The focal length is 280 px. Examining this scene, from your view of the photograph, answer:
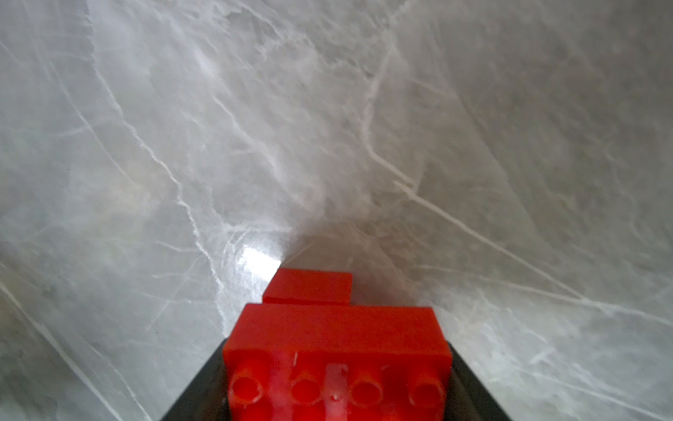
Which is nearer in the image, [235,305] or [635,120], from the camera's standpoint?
[635,120]

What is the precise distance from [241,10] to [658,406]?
0.220m

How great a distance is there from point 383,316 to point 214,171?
81 millimetres

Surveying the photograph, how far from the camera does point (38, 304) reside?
0.142 meters

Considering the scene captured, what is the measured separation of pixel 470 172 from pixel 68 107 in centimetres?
15.7

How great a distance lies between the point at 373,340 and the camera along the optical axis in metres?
0.084

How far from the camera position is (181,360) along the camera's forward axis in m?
0.143

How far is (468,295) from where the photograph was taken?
0.378ft

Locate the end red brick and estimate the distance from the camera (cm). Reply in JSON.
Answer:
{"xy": [335, 349], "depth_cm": 8.1}

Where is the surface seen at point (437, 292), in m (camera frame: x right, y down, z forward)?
(0.041, 0.031, 0.116)

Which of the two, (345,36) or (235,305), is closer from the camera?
(345,36)

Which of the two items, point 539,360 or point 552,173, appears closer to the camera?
point 552,173

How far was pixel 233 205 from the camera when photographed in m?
0.115

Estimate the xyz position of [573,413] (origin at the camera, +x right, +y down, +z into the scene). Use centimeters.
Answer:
(10.4, 8.3, 12.6)

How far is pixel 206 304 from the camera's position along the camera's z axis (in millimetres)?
131

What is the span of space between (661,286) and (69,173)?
0.783ft

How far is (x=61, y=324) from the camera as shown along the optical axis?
0.476 feet

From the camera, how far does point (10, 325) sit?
0.489 feet
